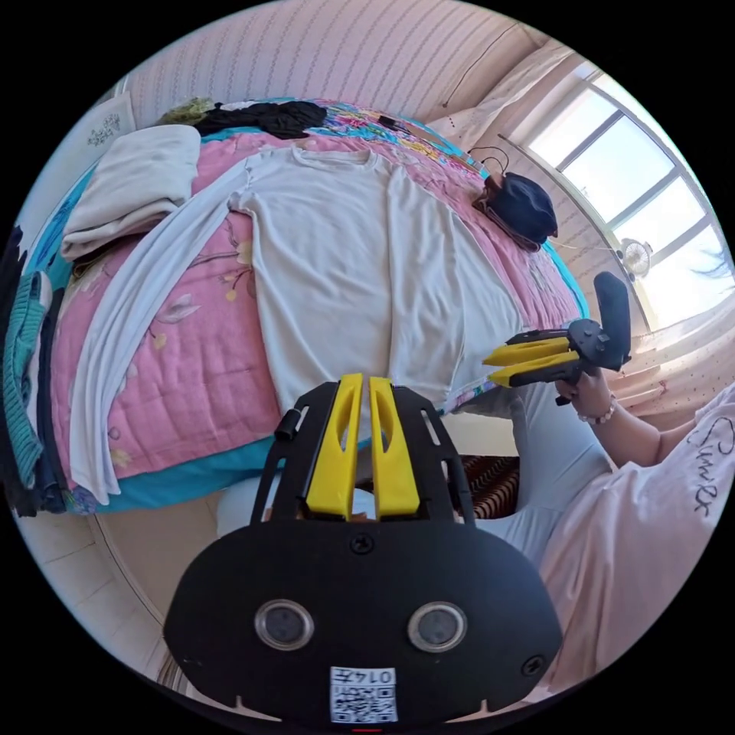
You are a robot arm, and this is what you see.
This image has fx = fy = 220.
(1) From the camera's point of view, is the pink bed cover at column 193, row 368 more than 400 mm away?
Solution: Nope
(2) From the camera's point of view, is the white long sleeve at column 344, row 259 more than 500 mm away?
Solution: Nope
(3) From the camera's point of view, is the surface at column 181, row 411 more than 100 mm away?
Solution: Yep
(4) From the camera's point of view, is the surface at column 202, row 467 more than 500 mm away?
Solution: Nope
(5) From the camera's point of view, is the surface at column 504, row 305 more than 300 mm away?
Solution: Yep
(6) From the camera's point of view, is the surface at column 502, row 307 more than 800 mm away?
Solution: Nope
